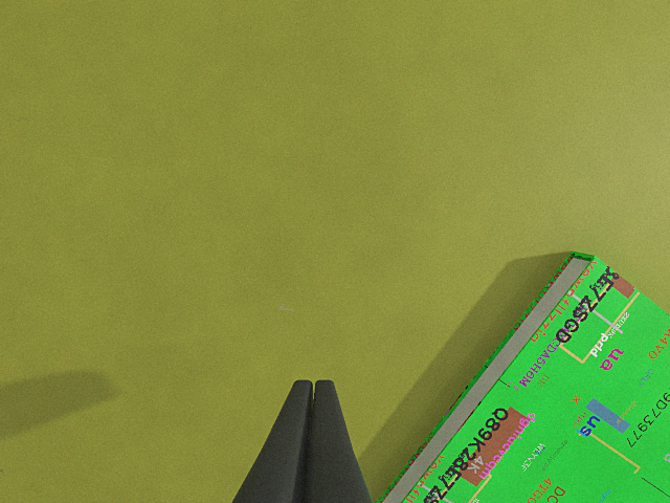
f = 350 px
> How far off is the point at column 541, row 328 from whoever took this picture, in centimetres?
15.9 centimetres
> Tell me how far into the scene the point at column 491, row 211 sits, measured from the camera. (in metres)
0.165 metres
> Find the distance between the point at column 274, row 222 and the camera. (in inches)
6.2 inches
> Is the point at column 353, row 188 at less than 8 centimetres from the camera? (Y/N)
N
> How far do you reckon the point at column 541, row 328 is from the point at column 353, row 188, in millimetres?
106 millimetres
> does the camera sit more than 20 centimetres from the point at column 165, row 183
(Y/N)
N
